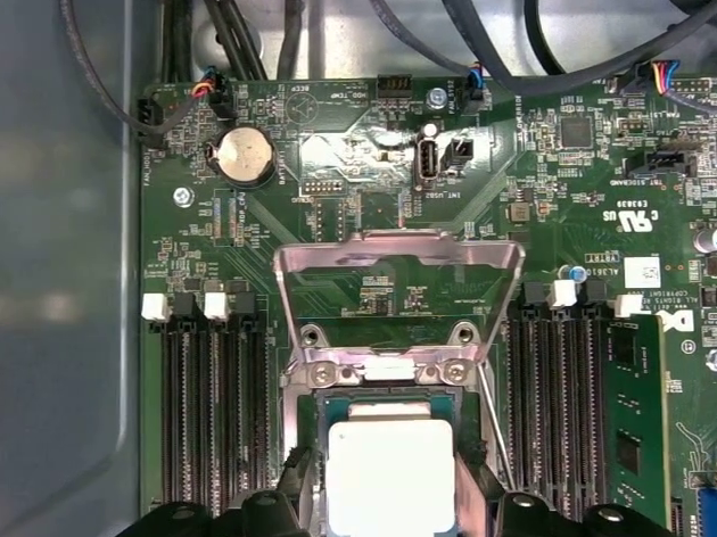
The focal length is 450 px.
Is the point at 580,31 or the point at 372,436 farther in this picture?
the point at 580,31

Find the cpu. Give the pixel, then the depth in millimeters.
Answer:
(389,476), 150 millimeters

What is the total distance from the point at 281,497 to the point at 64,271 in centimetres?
8.7

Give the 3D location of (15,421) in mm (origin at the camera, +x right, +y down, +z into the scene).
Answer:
(-83, 37, 107)

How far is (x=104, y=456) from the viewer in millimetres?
144

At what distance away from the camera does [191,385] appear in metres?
0.160

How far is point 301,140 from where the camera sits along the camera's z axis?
16.9 centimetres

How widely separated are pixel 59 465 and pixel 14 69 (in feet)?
0.340

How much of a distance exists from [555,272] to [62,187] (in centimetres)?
16.3

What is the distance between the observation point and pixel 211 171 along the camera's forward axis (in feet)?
0.551

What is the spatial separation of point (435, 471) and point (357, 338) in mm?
52

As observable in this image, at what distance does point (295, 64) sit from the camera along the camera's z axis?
7.30 inches

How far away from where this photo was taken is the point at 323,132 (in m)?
0.169

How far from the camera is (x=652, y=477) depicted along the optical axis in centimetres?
13.3

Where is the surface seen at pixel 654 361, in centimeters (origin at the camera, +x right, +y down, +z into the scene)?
(8.9, 2.8, 13.3)

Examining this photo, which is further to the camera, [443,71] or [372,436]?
[443,71]

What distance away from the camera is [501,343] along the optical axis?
0.162m
